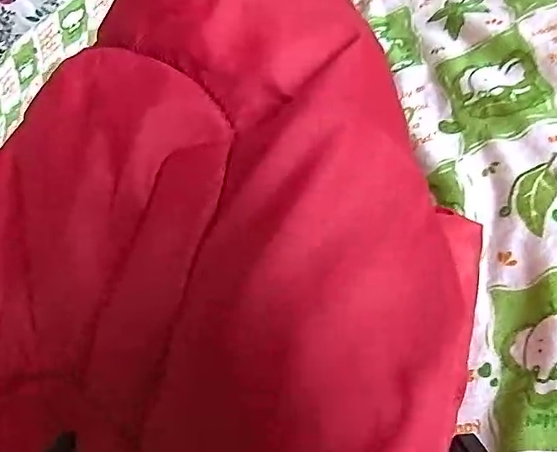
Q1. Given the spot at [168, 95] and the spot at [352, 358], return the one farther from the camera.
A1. the spot at [168, 95]

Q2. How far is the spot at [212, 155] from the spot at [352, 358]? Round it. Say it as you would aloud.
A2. five centimetres

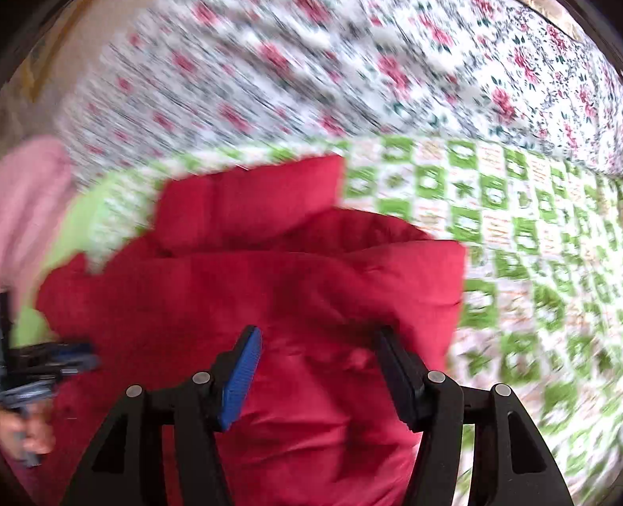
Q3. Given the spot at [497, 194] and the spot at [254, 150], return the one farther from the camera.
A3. the spot at [254, 150]

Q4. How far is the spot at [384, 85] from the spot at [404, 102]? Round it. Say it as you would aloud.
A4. three centimetres

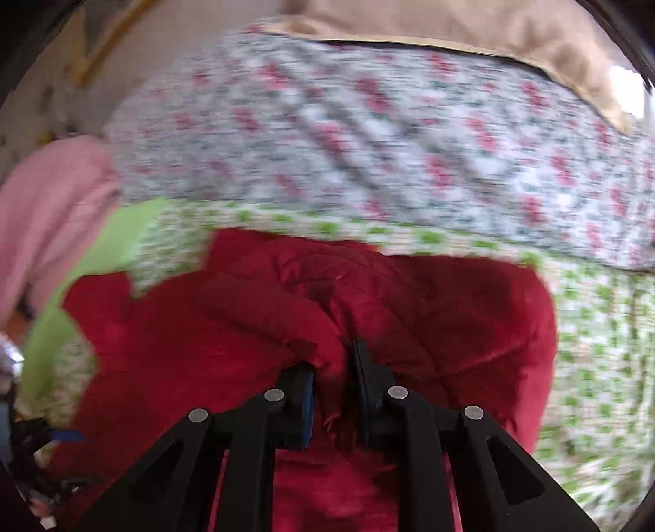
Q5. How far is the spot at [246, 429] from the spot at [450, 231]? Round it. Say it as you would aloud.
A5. thirty-five centimetres

